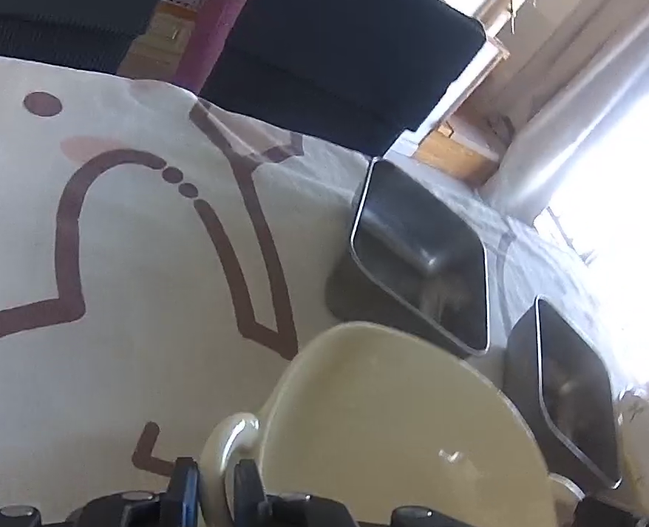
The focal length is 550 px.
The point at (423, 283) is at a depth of 38 cm.
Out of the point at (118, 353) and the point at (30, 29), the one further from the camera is the point at (30, 29).
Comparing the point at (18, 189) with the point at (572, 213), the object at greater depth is the point at (572, 213).
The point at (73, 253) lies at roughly 23 cm from the camera.
